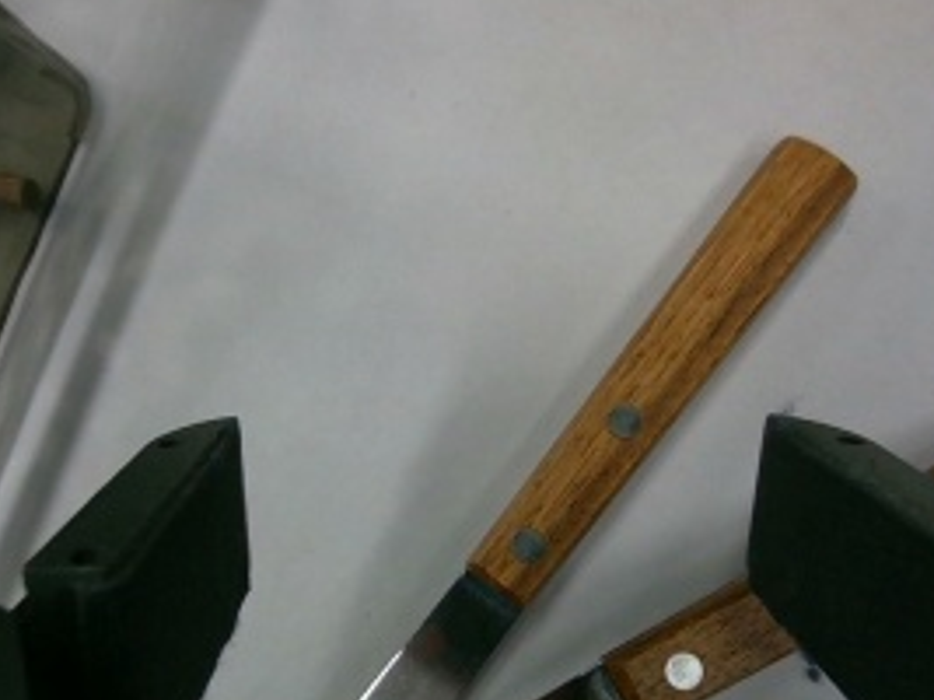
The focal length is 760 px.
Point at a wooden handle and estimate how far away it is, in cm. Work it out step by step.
Location: (802, 183)
Edges: (494, 583), (828, 151)
Size in the image = √((828 - 494)² + (583 - 151)²) = 546 px
Physical size ≈ 9.6 cm
Depth = focal length × physical size / size in the image = 760 × 9.6 / 546 = 13.4 cm
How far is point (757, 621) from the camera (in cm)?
12.4
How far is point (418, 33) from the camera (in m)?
0.155
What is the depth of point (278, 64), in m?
0.158
